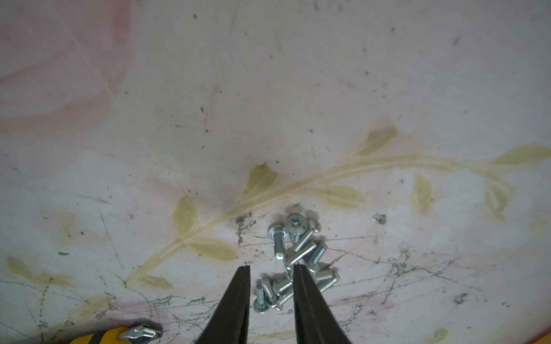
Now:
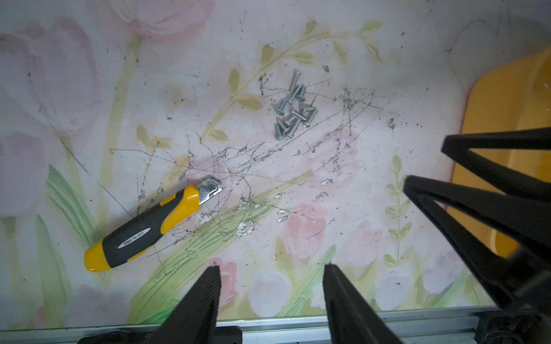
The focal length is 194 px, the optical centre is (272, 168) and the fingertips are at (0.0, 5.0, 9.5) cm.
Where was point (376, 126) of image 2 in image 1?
[432, 298]
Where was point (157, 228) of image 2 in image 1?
out of view
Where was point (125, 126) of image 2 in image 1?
out of view
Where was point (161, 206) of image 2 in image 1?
out of view
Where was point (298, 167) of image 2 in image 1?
[284, 325]
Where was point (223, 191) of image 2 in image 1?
[167, 333]
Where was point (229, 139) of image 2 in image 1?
[175, 288]
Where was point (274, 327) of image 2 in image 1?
out of view
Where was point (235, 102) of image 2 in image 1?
[186, 247]
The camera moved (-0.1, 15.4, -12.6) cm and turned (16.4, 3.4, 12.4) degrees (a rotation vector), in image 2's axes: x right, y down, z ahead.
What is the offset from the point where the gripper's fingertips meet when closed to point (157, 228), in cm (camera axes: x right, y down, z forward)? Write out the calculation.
Same point in image 1: out of view, so can't triangulate
Depth: about 21.1 cm
Right of the camera: about -12.4 cm
Down from the camera: about 6.2 cm
Offset = (right, down, depth) - fingertips = (-12.4, 6.2, 21.1) - (0.0, 5.0, 9.5) = (-12.4, 1.2, 11.6) cm
Between the fingers? no
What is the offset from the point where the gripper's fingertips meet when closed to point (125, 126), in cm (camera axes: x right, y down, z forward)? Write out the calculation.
Same point in image 1: out of view, so can't triangulate
Depth: about 20.7 cm
Right of the camera: about -15.6 cm
Down from the camera: about -4.2 cm
Offset = (right, down, depth) - fingertips = (-15.6, -4.2, 20.7) - (0.0, 5.0, 9.5) = (-15.6, -9.2, 11.2) cm
Between the fingers? no
